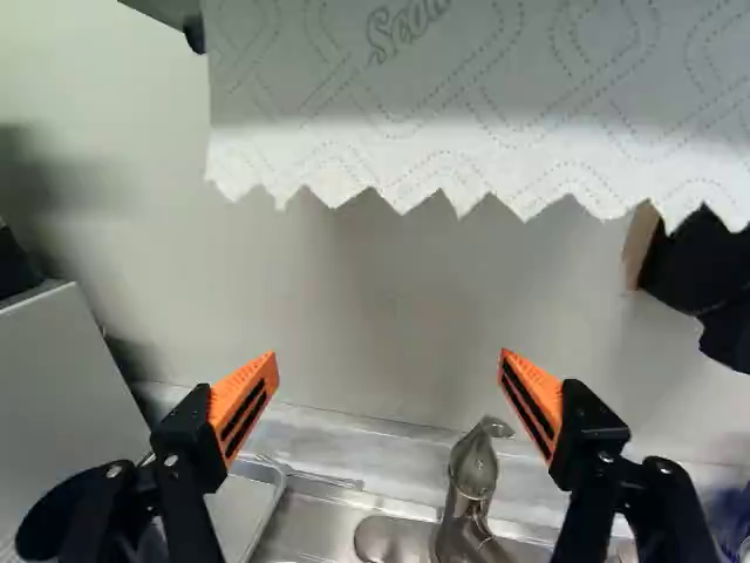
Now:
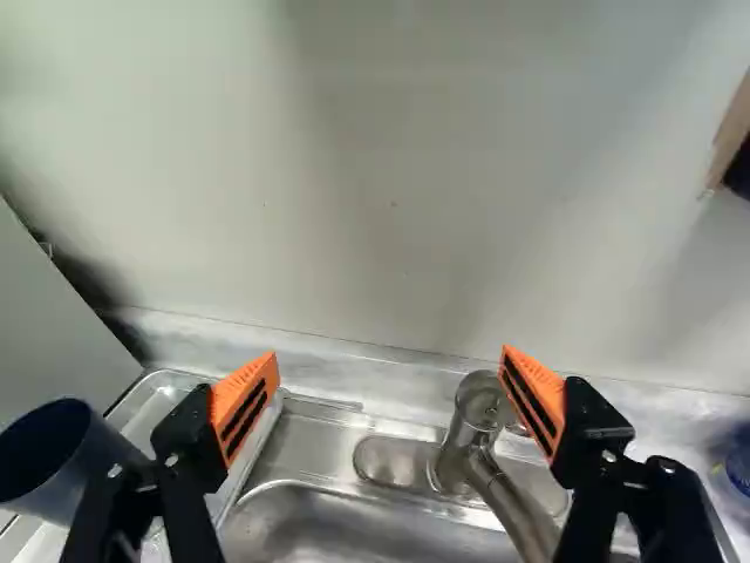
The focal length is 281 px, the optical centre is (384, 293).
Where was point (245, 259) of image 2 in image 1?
[269, 341]
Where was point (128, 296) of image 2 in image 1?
[159, 372]
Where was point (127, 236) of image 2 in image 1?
[171, 320]
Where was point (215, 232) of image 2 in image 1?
[247, 319]
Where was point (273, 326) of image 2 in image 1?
[285, 401]
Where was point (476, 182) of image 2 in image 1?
[454, 286]
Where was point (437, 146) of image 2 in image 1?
[424, 262]
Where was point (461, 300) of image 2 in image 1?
[451, 377]
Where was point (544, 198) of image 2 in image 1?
[506, 298]
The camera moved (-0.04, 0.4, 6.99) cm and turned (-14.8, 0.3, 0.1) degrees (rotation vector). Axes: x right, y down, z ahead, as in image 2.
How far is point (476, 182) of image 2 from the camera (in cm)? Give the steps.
Same point in image 1: (454, 286)
Lens distortion: small
Without the rotation = (454, 286) rotated by (14.8, -0.3, -0.1) degrees = (455, 211)
Parallax in y = 211 − 182 = 29 px
Pixels from centre = 211 − 293 = -82 px
Depth = (focal length × move down − pixels from centre × move ahead) / parallax = (281 × 0.4 − (-82) × 6.99) / 29 = (112.4 − (-573.18)) / 29 = 685.58 / 29 = 23.6 cm
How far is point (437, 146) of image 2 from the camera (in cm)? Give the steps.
Same point in image 1: (424, 262)
Lens distortion: small
Without the rotation = (424, 262) rotated by (14.8, -0.3, -0.1) degrees = (425, 185)
Parallax in y = 185 − 146 = 39 px
Pixels from centre = 185 − 293 = -108 px
Depth = (focal length × move down − pixels from centre × move ahead) / parallax = (281 × 0.4 − (-108) × 6.99) / 39 = (112.4 − (-754.92)) / 39 = 867.32 / 39 = 22.2 cm
